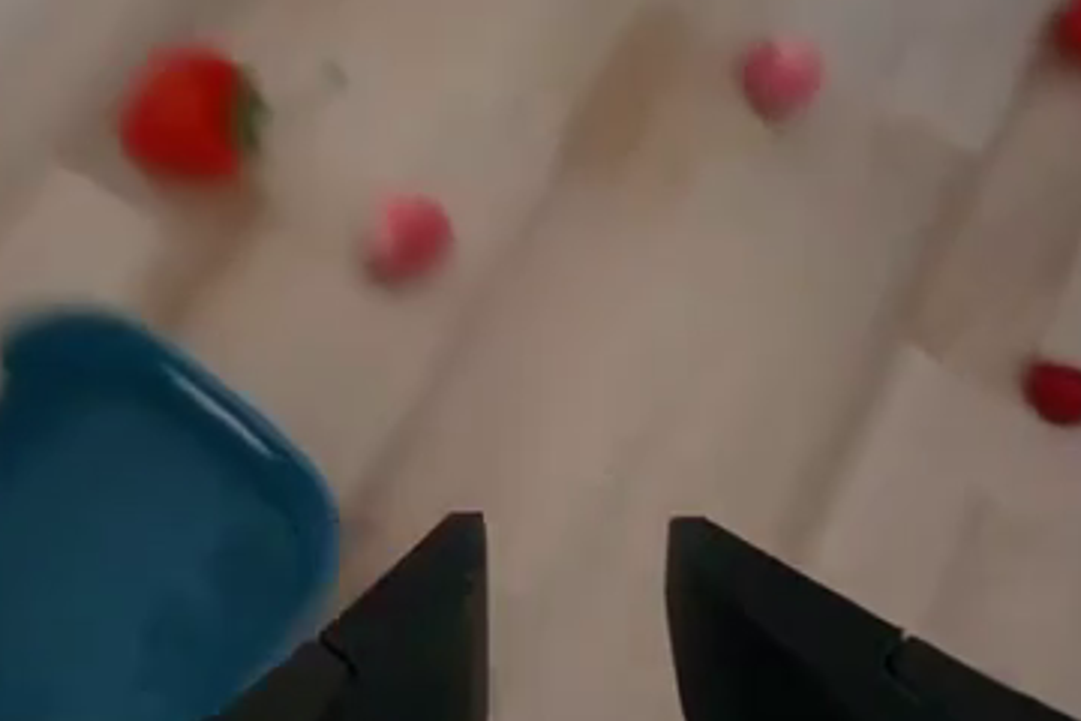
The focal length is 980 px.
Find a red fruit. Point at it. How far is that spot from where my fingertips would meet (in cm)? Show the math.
Where the fingertips would meet: at (580, 569), depth ≈ 11.0 cm
Red fruit: at (193, 109), depth ≈ 28.7 cm
Ahead = object depth - fingertip depth = 28.7 - 11.0 = 17.7 cm
Right of the fingertips ≈ -9.8 cm
Down from the fingertips ≈ -10.5 cm
Straight-line distance = √(ahead² + right² + down²) = √(17.7² + (-9.8)² + (-10.5)²) = 22.8 cm
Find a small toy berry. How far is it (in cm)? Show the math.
Pixel: (779, 73)
Edges: (740, 81), (821, 81)
Apparent size = 821 - 740 = 81 px
Real size ≈ 2.7 cm
Depth = focal length · real size / apparent size = 980 · 2.7 / 81 = 32.7 cm
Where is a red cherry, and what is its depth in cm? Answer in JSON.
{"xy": [1067, 392], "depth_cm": 34.0}
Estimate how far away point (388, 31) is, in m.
0.324
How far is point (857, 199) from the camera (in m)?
0.347
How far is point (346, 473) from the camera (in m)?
0.298
